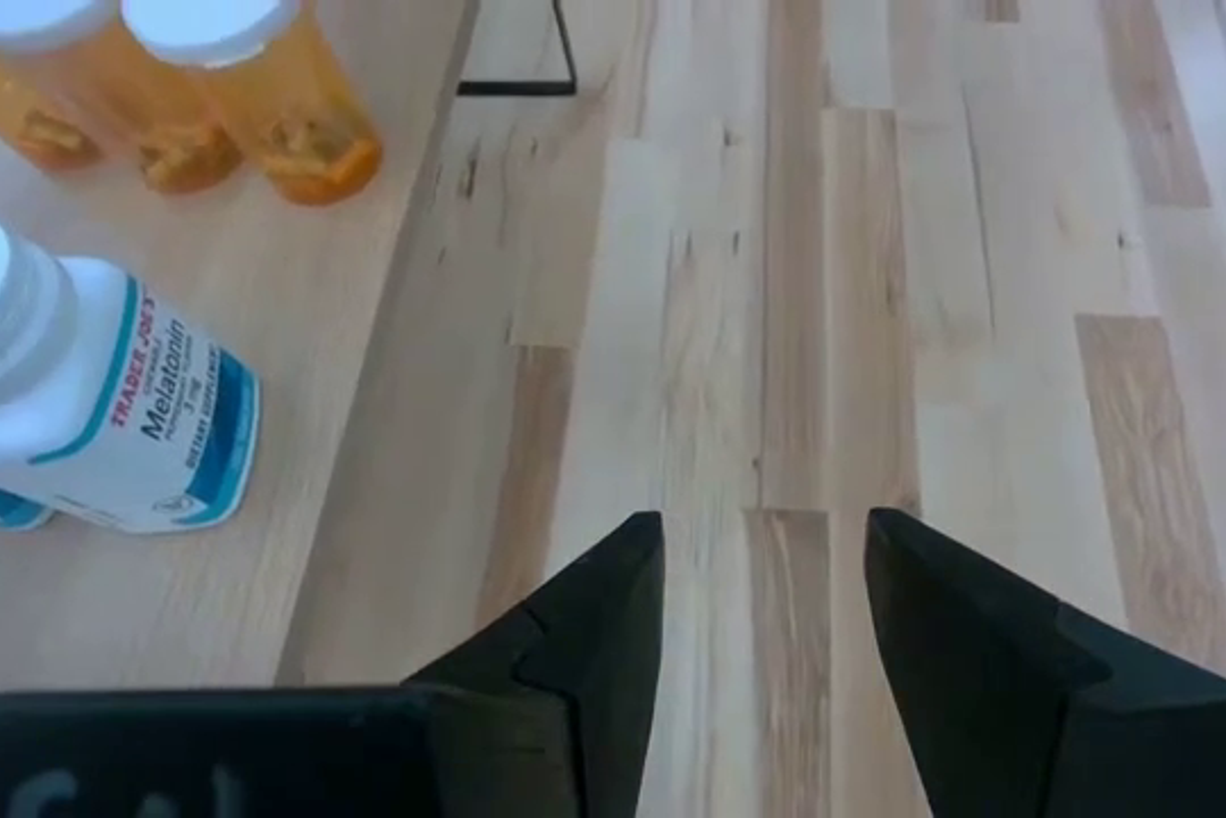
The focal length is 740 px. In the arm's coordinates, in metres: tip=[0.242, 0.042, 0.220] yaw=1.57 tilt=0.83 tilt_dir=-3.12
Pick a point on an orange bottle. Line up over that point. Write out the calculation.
Orange bottle: pixel (248, 44)
Going straight down, the gripper lands at: (741, 709)
Error right in the image ≈ -0.130 m
Error up in the image ≈ 0.146 m
Image right, in the arm's axes = (cos(yaw), sin(yaw)) = (cos(1.57), sin(1.57)) = (0.001, 1.000)
Image up, in the arm's axes = (-sin(yaw), cos(yaw)) = (-1.000, 0.001)
Move = error right × image right + error up × image up = -0.130 × (0.001, 1.000) + 0.146 × (-1.000, 0.001) = (-0.146, -0.130) m
Goal = tip + move = (0.242, 0.042) + (-0.146, -0.130) = (0.096, -0.088) m
Distance to move = √((-0.146)² + (-0.130)²) = 0.195 m
Lined up before the move (within 0.02 m)? 0.195 ≥ 0.02, so no
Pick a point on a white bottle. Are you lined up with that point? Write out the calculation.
White bottle: pixel (112, 407)
Going straight down, the gripper lands at: (741, 709)
Error right in the image ≈ -0.138 m
Error up in the image ≈ 0.042 m
Image right, in the arm's axes = (cos(yaw), sin(yaw)) = (cos(1.57), sin(1.57)) = (0.001, 1.000)
Image up, in the arm's axes = (-sin(yaw), cos(yaw)) = (-1.000, 0.001)
Move = error right × image right + error up × image up = -0.138 × (0.001, 1.000) + 0.042 × (-1.000, 0.001) = (-0.042, -0.138) m
Goal = tip + move = (0.242, 0.042) + (-0.042, -0.138) = (0.200, -0.096) m
Distance to move = √((-0.042)² + (-0.138)²) = 0.144 m
Lined up (within 0.02 m)? 0.144 ≥ 0.02, so no
